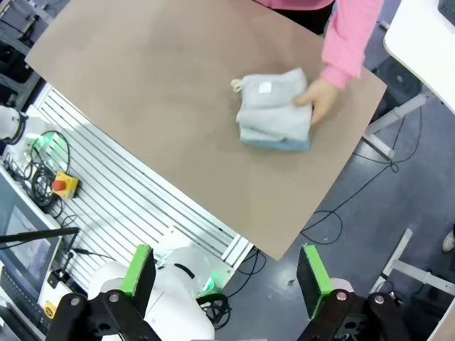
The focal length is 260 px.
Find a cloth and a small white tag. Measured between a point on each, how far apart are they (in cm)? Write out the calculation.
Cloth: at (271, 122), depth ~ 55.0 cm
Small white tag: at (266, 85), depth ~ 57.9 cm
Difference across the image ~ 9.7 cm
Depth difference = 57.9 - 55.0 = 2.9 cm
Total distance = sqrt(difference across the image**2 + depth difference**2) = sqrt(9.7**2 + 2.9**2) = 10.1 cm
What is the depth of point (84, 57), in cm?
70.3
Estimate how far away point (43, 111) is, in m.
0.849
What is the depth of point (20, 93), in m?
1.533
